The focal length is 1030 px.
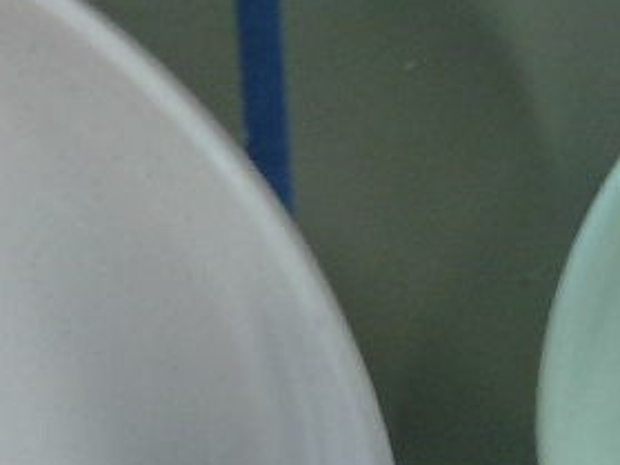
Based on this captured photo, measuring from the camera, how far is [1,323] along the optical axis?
186 millimetres

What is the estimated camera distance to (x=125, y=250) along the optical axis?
174mm

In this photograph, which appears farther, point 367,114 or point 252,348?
point 367,114

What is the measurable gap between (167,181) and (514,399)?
0.368 feet

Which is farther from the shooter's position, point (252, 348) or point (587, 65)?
point (587, 65)

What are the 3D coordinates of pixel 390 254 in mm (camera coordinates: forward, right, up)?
(242, 19, -5)

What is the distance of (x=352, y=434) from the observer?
0.542 ft

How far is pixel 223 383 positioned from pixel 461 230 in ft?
0.275

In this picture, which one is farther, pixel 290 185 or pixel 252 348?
pixel 290 185

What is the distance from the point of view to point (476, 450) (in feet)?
0.801

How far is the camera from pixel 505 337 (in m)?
0.239

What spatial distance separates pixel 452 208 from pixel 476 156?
13 mm

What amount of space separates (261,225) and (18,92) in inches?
1.82

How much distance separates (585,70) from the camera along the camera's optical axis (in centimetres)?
22.9

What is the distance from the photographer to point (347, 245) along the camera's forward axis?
243 mm

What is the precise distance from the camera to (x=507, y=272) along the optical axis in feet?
0.779

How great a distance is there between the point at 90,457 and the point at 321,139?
92 millimetres

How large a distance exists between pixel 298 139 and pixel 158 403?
0.083m

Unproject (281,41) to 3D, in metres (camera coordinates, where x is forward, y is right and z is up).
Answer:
(0.238, -0.007, 0.044)

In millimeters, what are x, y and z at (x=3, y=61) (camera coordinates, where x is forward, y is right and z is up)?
(167, -50, 28)

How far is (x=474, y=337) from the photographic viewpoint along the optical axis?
241 mm
